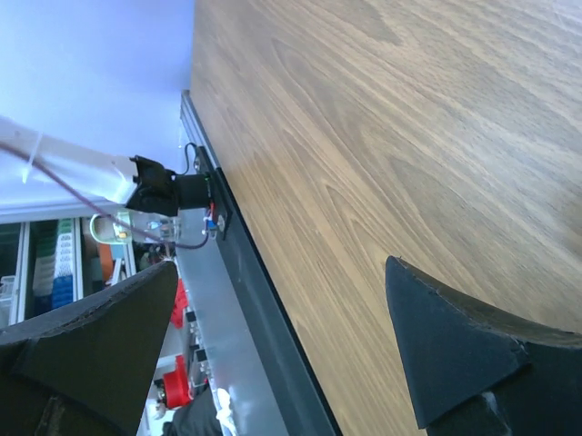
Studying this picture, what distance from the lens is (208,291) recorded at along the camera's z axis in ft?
2.598

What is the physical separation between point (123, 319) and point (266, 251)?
36.5cm

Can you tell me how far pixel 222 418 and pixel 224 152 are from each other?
0.521 m

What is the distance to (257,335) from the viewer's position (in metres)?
0.533

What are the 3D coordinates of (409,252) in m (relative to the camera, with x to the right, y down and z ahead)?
(0.078, 0.021, 0.239)

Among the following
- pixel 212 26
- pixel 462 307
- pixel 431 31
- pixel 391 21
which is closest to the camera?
pixel 462 307

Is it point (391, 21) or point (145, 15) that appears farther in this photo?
point (145, 15)

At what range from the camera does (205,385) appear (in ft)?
3.266

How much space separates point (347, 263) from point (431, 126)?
0.137 metres

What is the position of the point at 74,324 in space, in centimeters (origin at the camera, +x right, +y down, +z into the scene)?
(-5.0, 2.4, 8.2)

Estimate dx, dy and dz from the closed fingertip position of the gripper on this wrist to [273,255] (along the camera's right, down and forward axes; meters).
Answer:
(-0.019, 0.024, 0.300)

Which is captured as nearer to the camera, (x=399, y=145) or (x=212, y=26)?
(x=399, y=145)

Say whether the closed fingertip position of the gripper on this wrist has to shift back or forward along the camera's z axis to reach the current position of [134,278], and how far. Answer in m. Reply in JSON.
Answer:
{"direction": "back", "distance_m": 0.031}

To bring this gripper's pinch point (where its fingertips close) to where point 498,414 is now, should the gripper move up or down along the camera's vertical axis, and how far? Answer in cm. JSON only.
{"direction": "down", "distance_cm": 1.8}

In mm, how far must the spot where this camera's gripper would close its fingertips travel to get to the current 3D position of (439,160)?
121

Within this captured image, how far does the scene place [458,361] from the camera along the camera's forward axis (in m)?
0.083

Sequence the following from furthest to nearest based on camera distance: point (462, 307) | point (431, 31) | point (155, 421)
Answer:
point (155, 421) > point (431, 31) > point (462, 307)

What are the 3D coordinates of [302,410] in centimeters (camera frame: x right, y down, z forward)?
(1.1, 22.3, 42.1)

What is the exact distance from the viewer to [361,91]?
0.856ft

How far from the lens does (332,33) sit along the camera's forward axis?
28.3cm

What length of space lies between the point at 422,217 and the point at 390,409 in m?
0.157

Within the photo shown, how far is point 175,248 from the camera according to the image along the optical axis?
3.689 feet

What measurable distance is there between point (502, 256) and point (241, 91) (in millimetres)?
393

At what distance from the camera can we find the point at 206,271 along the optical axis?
2.586 feet

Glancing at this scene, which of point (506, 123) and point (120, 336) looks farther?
point (506, 123)

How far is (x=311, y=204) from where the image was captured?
1.141ft

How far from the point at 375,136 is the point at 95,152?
0.445 m
